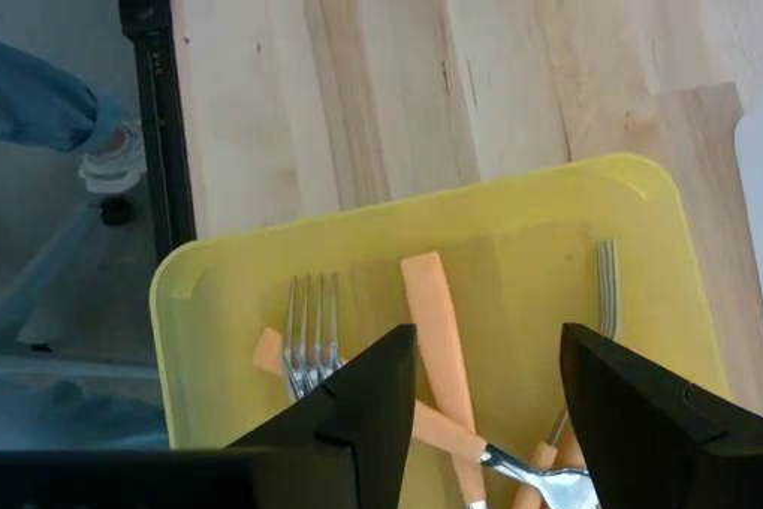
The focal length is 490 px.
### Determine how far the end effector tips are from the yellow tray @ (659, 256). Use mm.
114 millimetres

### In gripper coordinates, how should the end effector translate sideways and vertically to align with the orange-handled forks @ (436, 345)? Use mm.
18 millimetres to the left, 50 millimetres down

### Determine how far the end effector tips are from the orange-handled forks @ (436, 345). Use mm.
104 millimetres

